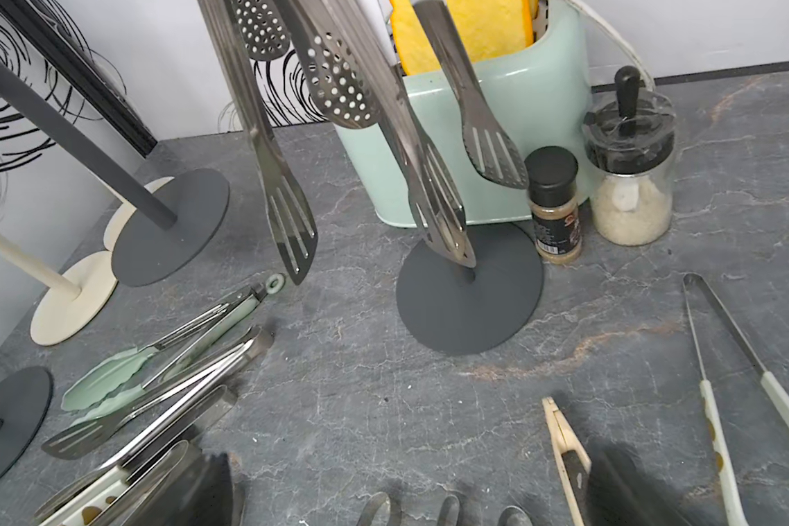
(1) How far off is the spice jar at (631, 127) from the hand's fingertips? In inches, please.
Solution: 12 inches.
